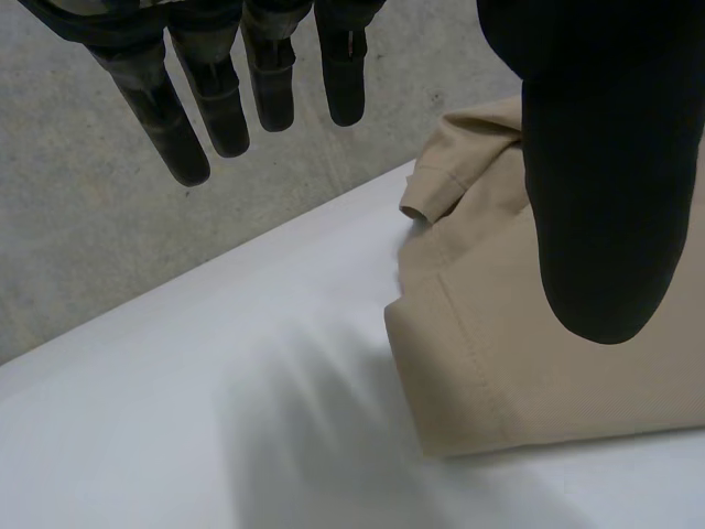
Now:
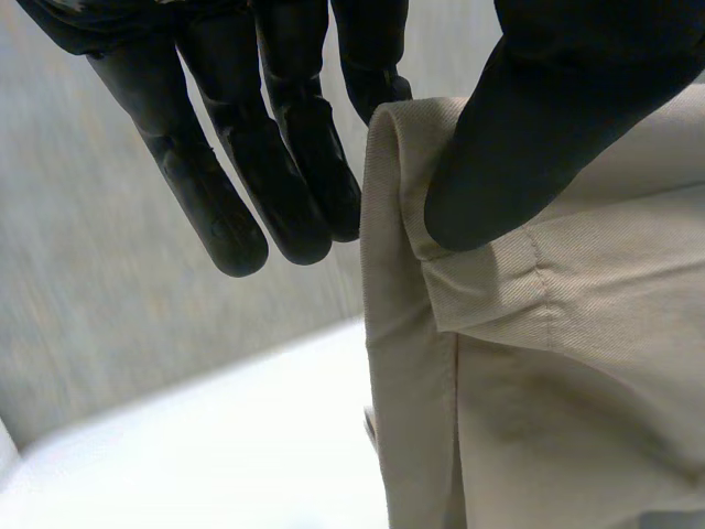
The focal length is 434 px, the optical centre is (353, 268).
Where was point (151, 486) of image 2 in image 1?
[109, 388]
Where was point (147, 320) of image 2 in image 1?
[87, 207]
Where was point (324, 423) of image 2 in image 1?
[323, 288]
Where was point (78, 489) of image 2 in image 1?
[23, 407]
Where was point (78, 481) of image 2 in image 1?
[24, 398]
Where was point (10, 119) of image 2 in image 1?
out of view
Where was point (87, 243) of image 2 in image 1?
out of view
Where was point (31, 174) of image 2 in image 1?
out of view
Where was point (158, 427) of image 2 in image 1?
[120, 329]
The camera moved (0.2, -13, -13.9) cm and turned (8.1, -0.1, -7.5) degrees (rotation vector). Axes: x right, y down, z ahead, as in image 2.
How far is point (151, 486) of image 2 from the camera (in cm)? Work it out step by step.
Same point in image 1: (109, 388)
Lens distortion: small
Without the rotation = (109, 388) rotated by (-8.1, 0.1, 7.5) degrees = (81, 422)
Parallax in x = 81 - 151 = -70 px
Pixels from centre = 81 - 353 = -272 px
Depth = (focal length * move right - pixels from centre * move ahead) / parallax = (434 * 0.2 - (-272) * (-13.9)) / (-70) = (86.8 - 3780.8) / (-70) = -3694 / (-70) = 52.8 cm
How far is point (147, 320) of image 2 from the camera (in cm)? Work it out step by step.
Same point in image 1: (87, 207)
Lens distortion: small
Without the rotation = (87, 207) rotated by (-8.1, 0.1, 7.5) degrees = (98, 235)
Parallax in y = 235 - 320 = -85 px
Pixels from centre = 235 - 268 = -33 px
Depth = (focal length * move down - pixels from centre * move ahead) / parallax = (434 * (-13) - (-33) * (-13.9)) / (-85) = (-5642 - 458.7) / (-85) = -6100.7 / (-85) = 71.8 cm
